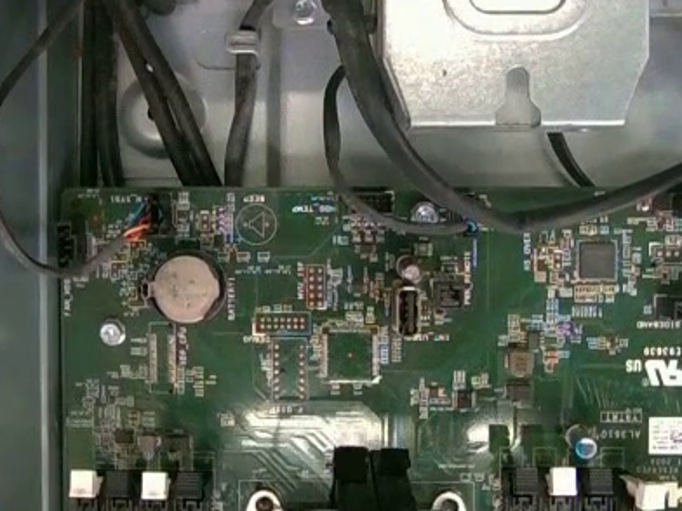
<question>How far away from the viewer does the green board at (354, 358) sit? No need to be exact.</question>
<answer>Approx. 0.21m.</answer>
<question>What depth does the camera see the spot at pixel (230, 431) at? No need to be exact.</question>
<answer>Approx. 0.21m.</answer>
<question>Could you check if the spot at pixel (105, 204) is closer to the camera than 0.1m? Return a boolean.</question>
<answer>False</answer>
<question>Camera-to-spot at pixel (204, 464) range? No need to be exact.</question>
<answer>Approx. 0.21m.</answer>
<question>Estimate depth: the spot at pixel (557, 233). No need to be exact.</question>
<answer>Approx. 0.21m.</answer>
